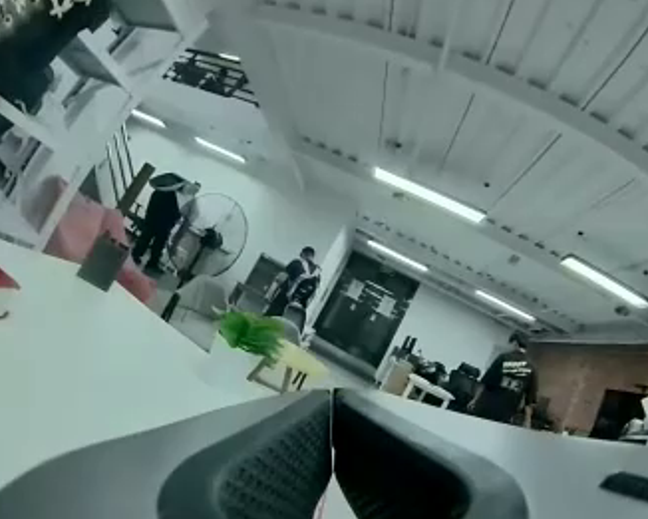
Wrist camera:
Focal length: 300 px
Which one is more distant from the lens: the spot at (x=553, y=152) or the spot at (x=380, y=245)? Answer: spot at (x=380, y=245)
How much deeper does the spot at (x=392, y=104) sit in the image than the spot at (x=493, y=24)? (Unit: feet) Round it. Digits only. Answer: 4
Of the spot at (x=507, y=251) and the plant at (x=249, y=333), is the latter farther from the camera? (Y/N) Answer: N
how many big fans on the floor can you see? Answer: There is one big fan.
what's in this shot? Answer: A tilted view of a workshop-like room with a white table, a green plant, a big fan, a few people and ceiling lights, with dark gripper fingers at the bottom.
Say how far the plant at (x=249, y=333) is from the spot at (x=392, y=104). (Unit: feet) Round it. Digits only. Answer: 9
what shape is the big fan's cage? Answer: Round.
